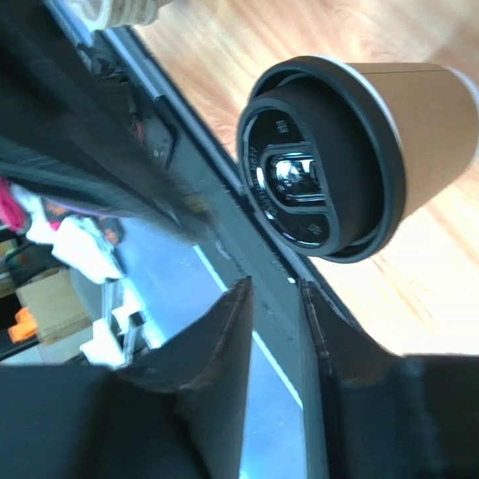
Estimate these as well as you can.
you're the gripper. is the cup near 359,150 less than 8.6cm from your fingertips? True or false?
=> true
